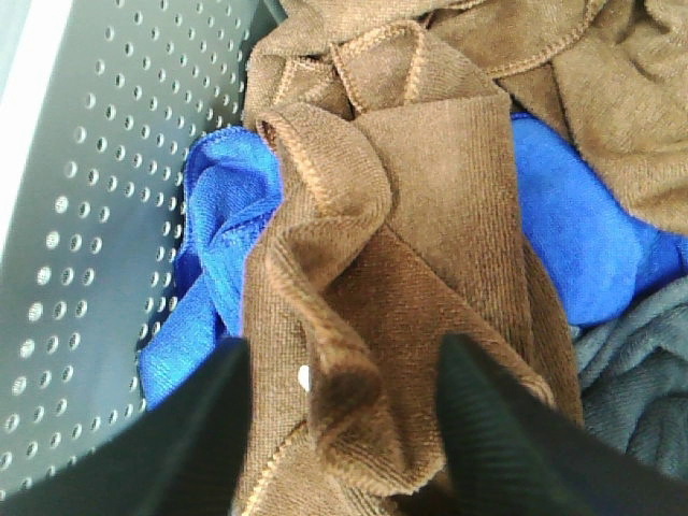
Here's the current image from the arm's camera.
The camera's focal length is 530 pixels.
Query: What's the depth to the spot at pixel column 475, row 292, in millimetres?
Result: I'd estimate 169 mm.
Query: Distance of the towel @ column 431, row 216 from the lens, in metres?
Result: I'd say 0.181 m.
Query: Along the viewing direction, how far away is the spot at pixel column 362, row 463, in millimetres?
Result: Depth: 138 mm.
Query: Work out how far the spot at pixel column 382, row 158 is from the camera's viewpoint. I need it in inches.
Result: Roughly 7.6 in.
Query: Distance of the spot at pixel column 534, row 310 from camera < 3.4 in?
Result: No.
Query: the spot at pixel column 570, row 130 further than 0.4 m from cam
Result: No.
